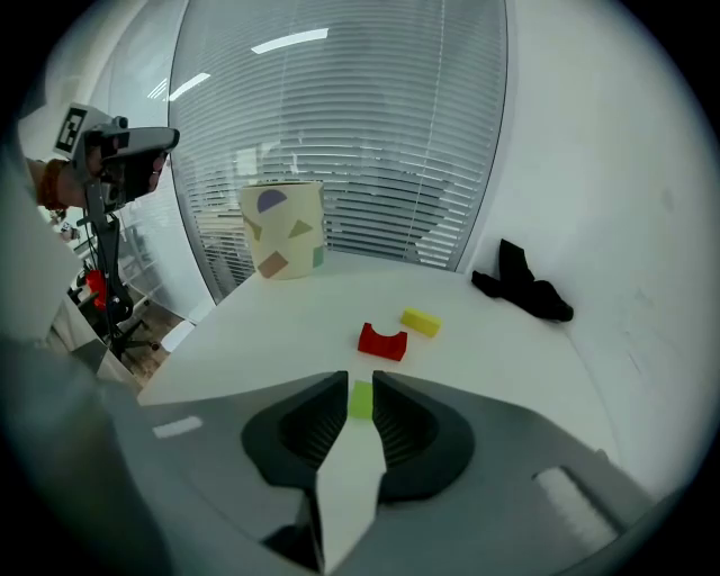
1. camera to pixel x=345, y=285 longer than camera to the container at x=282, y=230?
yes
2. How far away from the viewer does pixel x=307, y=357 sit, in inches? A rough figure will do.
8 in
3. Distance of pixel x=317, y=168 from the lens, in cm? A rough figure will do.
39 cm
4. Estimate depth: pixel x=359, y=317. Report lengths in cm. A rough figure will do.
28 cm
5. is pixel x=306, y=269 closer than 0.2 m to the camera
no
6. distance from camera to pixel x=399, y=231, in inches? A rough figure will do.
18 in
